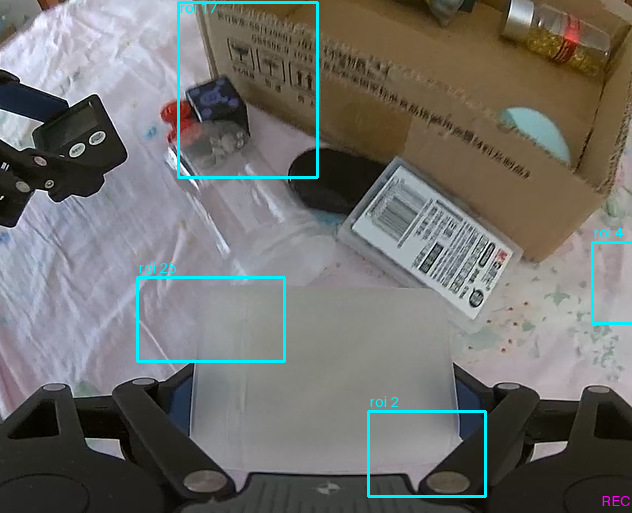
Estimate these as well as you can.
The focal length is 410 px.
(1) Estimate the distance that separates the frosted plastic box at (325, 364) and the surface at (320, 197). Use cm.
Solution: 12.2 cm
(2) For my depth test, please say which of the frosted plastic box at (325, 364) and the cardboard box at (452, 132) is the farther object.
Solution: the cardboard box
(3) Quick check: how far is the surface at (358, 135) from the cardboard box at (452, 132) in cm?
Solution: 6.0 cm
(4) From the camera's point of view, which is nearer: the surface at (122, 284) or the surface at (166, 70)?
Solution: the surface at (122, 284)
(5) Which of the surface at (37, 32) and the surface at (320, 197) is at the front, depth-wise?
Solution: the surface at (320, 197)
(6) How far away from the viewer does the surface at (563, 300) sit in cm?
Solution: 20.3 cm
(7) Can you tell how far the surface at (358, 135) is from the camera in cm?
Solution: 22.1 cm
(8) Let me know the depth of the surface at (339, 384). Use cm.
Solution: 11.1 cm
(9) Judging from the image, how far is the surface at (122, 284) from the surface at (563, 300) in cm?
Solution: 24.8 cm
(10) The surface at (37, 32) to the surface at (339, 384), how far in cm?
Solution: 47.4 cm
